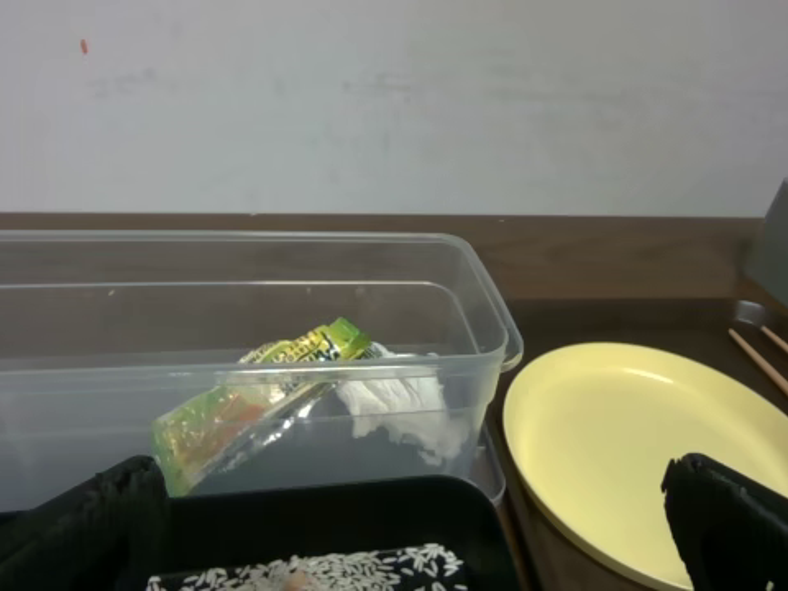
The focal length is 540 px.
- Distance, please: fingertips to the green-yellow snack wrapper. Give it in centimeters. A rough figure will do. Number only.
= 17
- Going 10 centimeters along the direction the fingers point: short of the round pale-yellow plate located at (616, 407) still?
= yes
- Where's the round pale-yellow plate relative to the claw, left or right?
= right
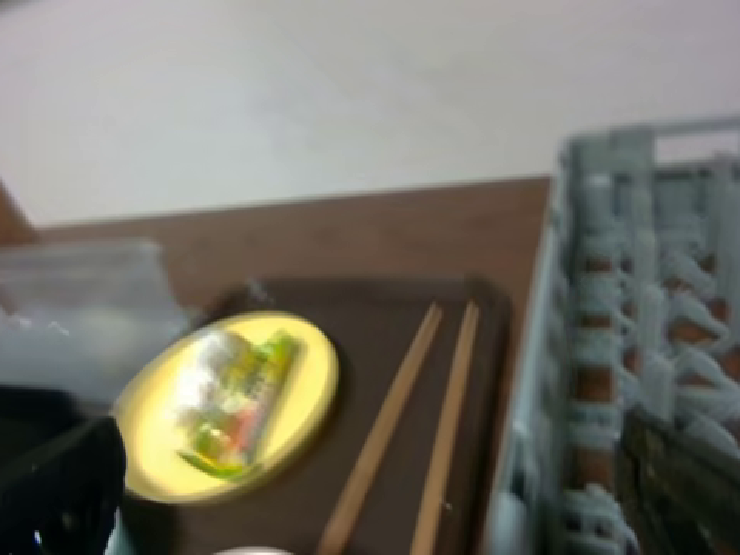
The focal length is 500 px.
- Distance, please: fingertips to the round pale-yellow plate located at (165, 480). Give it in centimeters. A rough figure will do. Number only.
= 32
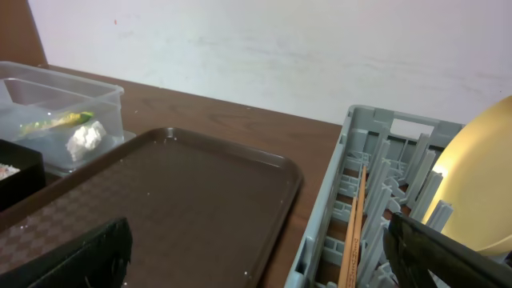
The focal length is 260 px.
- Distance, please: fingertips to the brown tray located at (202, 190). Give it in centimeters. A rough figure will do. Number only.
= 29
